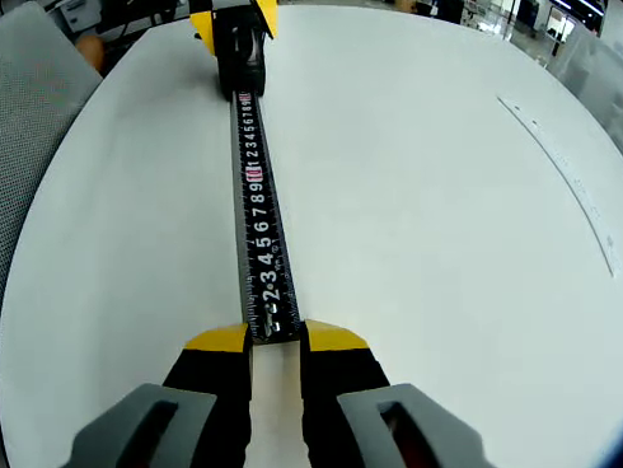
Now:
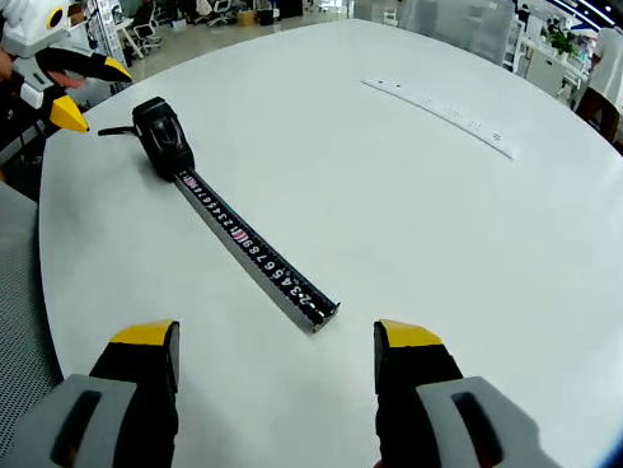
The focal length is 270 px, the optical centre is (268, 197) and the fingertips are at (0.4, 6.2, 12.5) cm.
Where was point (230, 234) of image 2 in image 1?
[244, 168]
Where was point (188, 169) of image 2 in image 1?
[253, 92]
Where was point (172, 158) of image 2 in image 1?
[238, 71]
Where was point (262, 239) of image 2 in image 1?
[274, 191]
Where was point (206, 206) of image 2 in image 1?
[241, 127]
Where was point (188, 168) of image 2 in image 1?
[254, 91]
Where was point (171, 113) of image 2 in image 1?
[256, 25]
